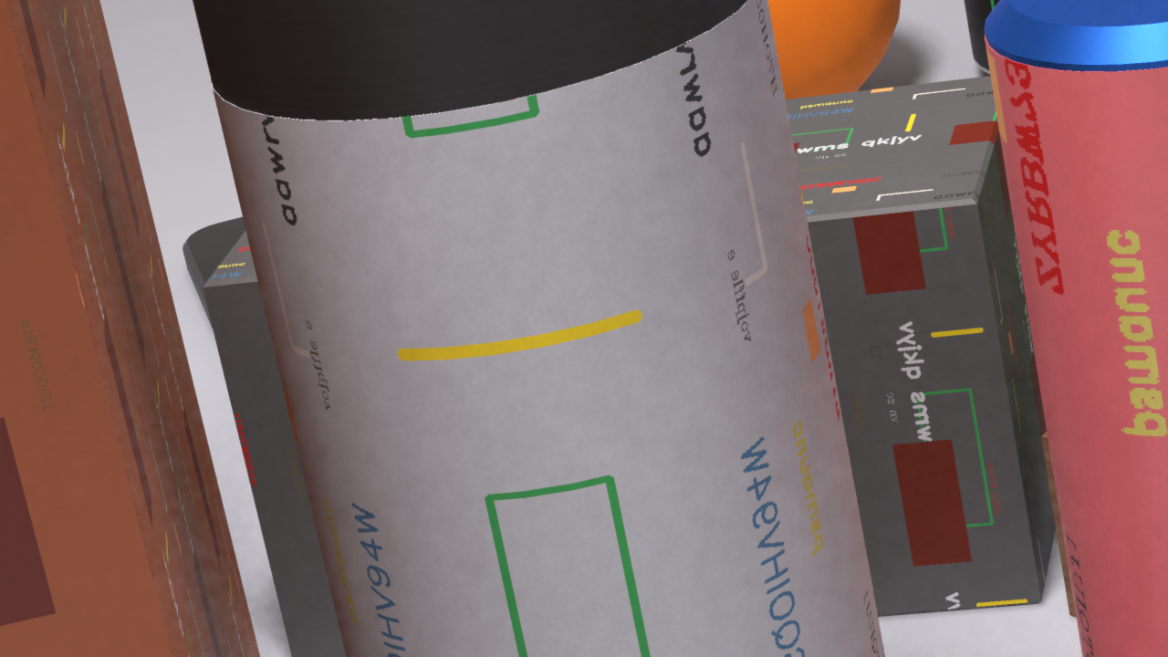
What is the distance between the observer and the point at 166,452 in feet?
1.763

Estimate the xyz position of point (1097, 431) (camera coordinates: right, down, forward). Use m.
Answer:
(0.073, 0.015, 0.539)

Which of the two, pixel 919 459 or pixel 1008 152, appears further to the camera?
pixel 919 459

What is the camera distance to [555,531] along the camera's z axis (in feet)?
1.648

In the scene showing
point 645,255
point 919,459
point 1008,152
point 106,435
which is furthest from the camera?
point 919,459

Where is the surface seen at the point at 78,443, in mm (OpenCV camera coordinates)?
(-60, 14, 452)

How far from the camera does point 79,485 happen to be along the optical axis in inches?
17.86

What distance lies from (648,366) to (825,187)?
0.530ft

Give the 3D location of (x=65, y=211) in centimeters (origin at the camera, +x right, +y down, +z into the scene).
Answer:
(-6.1, -1.4, 45.1)

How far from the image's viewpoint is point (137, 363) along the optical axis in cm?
51.8

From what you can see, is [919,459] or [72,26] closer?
[72,26]

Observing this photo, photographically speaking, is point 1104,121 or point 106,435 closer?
point 106,435

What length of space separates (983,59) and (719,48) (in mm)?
436

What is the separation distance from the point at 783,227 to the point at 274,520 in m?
0.196

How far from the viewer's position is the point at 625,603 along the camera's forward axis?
19.94 inches

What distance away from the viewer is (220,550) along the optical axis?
0.617 meters

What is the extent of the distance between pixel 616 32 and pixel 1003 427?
0.186 meters

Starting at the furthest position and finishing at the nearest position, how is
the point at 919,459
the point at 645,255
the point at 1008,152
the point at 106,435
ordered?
the point at 919,459 > the point at 1008,152 > the point at 645,255 > the point at 106,435

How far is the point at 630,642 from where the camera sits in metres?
0.508

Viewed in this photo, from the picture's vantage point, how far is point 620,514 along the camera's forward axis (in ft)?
1.647

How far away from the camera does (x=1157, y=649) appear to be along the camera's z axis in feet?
1.796

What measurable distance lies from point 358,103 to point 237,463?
0.315 m
